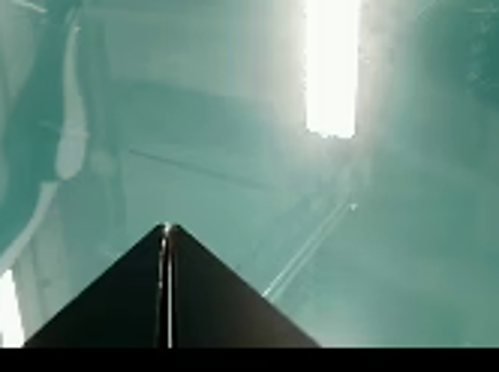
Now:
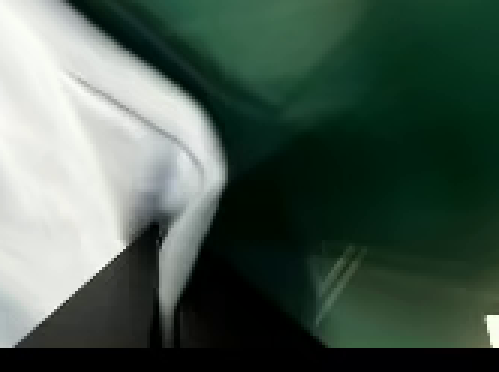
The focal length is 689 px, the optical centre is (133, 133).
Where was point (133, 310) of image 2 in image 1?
on the gripper
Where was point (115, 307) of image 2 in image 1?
on the gripper
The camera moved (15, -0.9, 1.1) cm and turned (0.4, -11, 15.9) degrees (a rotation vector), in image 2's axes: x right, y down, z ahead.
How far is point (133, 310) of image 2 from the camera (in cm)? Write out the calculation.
In image 1: it moves with the camera, so can't triangulate
Depth ≈ 12.1 cm
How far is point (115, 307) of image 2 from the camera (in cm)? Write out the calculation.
In image 1: it moves with the camera, so can't triangulate
Depth ≈ 12.0 cm
